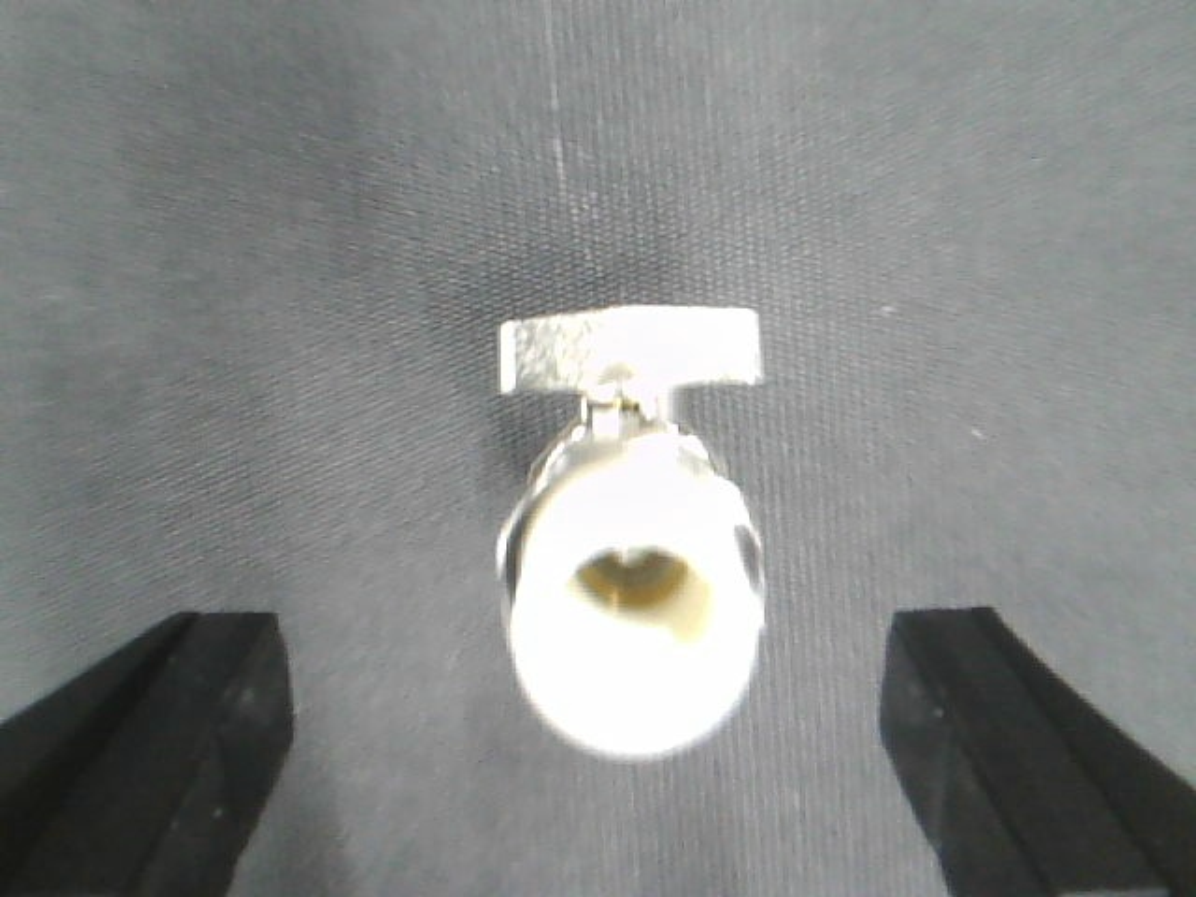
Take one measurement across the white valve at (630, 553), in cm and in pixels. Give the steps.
Physical size ≈ 7.5 cm
Edges: (630, 307), (630, 757)
Apparent size = 757 − 307 = 450 px
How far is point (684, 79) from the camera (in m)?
0.201
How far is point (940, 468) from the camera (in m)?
0.211
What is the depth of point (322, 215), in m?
0.209
